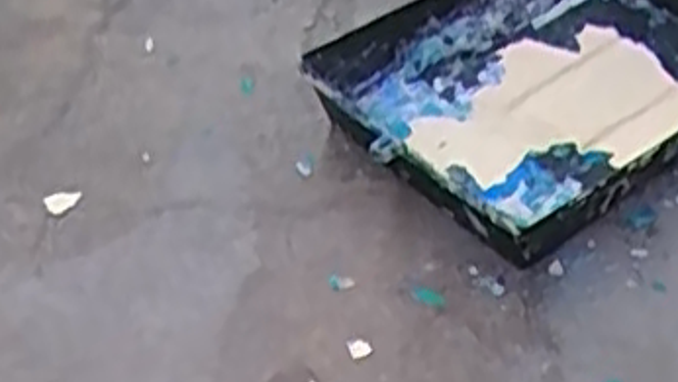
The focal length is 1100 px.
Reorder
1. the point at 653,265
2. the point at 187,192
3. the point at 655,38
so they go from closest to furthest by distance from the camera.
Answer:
the point at 653,265
the point at 187,192
the point at 655,38

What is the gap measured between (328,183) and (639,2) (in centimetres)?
38.3

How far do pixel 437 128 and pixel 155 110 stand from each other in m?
0.32

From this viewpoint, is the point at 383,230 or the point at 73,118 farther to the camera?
the point at 73,118

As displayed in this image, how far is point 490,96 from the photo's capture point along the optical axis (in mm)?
1049

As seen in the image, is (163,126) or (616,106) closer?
(616,106)

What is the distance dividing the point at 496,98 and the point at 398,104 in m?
0.10

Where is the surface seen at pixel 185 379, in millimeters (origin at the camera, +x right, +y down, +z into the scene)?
(-111, 136, 799)

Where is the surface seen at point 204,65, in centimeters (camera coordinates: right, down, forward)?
(-14.9, -13.9, 122.0)

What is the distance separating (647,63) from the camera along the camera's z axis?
3.429 ft

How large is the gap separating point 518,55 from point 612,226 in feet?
0.76

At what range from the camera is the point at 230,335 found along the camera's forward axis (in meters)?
0.84

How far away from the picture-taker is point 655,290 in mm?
856

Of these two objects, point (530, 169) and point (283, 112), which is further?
point (283, 112)

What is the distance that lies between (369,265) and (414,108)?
24.3 centimetres

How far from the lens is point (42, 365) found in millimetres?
835

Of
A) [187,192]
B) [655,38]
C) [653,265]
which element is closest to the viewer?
[653,265]

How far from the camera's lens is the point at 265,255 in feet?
3.01

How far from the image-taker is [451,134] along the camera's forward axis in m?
1.03

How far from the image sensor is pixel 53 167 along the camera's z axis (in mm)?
1051

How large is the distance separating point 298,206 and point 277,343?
18.0cm

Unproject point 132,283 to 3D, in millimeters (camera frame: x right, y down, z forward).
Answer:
(-168, 75, 898)

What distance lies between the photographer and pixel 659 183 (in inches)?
37.33
